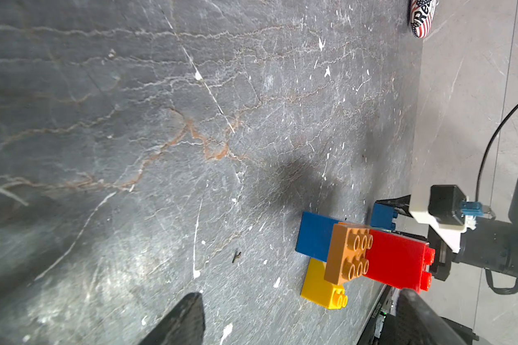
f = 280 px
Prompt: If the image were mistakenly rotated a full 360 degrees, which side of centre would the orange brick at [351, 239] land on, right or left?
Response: right

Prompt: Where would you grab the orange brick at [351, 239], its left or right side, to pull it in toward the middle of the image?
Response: left

